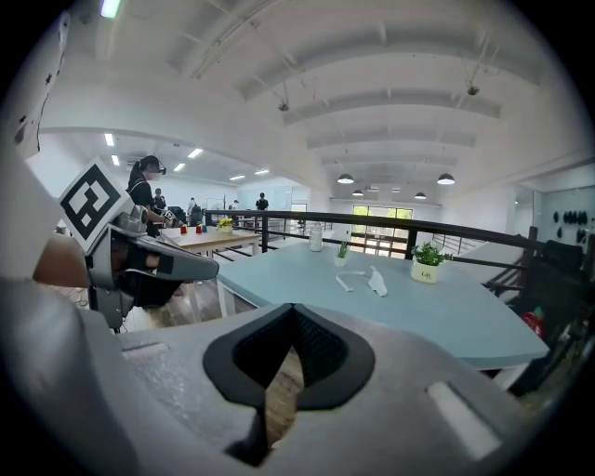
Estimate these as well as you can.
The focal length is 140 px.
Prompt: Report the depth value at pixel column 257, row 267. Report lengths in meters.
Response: 0.606 m

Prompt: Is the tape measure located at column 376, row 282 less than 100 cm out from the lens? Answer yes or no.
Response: yes

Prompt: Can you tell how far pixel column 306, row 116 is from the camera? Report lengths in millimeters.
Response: 2957 mm

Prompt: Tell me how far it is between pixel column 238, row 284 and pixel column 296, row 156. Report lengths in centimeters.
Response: 469.7 cm

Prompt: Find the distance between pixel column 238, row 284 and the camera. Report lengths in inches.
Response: 17.4 in

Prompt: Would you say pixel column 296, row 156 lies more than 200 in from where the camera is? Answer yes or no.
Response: no

